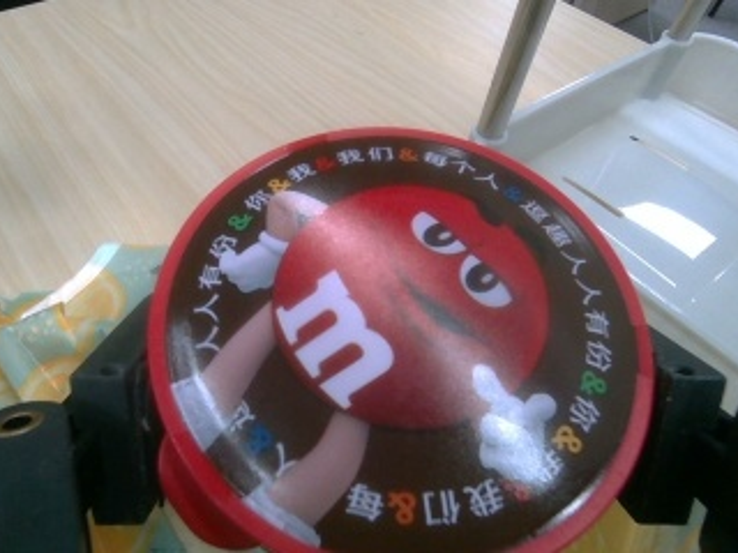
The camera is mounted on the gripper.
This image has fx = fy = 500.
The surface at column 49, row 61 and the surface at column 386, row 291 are 16 in apart.
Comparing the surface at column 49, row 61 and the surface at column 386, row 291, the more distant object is the surface at column 49, row 61.
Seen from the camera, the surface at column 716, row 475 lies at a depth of 3 in.
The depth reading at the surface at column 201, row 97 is 14 in.
